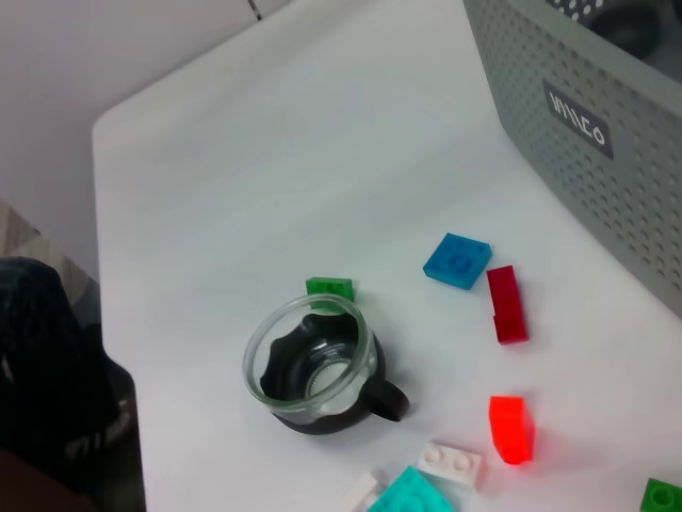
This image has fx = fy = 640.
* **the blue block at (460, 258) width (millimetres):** 33
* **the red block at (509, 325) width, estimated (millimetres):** 15
